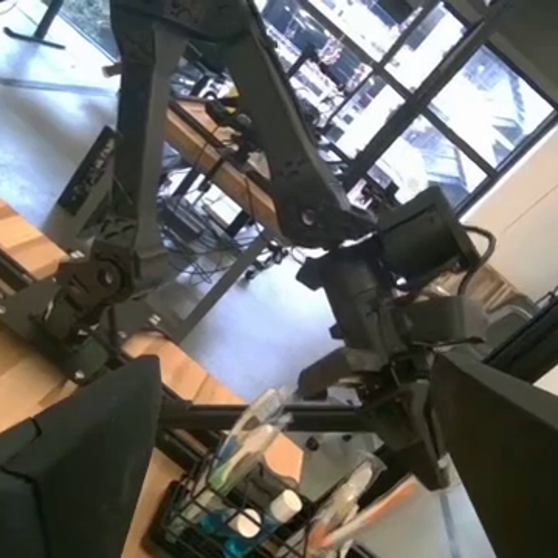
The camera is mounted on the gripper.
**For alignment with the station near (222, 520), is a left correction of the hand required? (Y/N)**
Y

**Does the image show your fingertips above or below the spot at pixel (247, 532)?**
Above

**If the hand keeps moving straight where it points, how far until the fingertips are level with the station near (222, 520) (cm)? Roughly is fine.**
Roughly 25 centimetres

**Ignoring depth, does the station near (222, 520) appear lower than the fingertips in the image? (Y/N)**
Y

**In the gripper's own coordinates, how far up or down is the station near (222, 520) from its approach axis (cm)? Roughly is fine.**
Down by 30 centimetres

